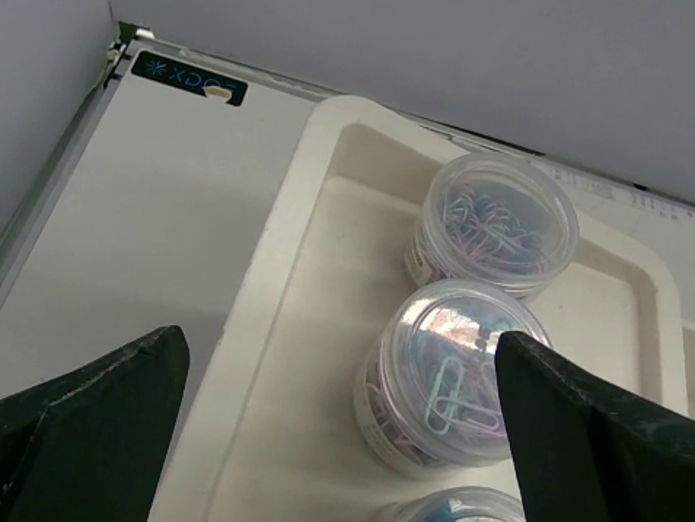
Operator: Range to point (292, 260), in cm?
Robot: 20.2 cm
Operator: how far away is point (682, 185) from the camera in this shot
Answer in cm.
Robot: 67.3 cm
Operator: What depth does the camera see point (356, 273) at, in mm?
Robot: 243 mm
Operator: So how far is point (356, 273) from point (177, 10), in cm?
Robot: 45.9 cm
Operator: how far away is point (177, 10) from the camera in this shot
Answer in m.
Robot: 0.581 m
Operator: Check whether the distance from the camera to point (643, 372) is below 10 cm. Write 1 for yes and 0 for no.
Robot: 0
